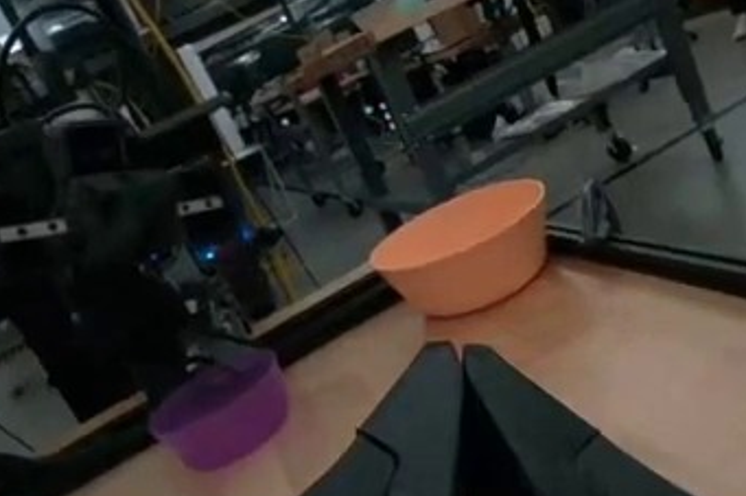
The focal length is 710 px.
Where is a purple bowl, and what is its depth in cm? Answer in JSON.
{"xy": [222, 416], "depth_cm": 54.2}
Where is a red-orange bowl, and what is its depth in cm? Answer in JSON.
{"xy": [458, 258], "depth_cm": 57.4}
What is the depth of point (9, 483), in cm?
63.5
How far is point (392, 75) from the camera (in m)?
2.298
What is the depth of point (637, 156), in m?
3.206
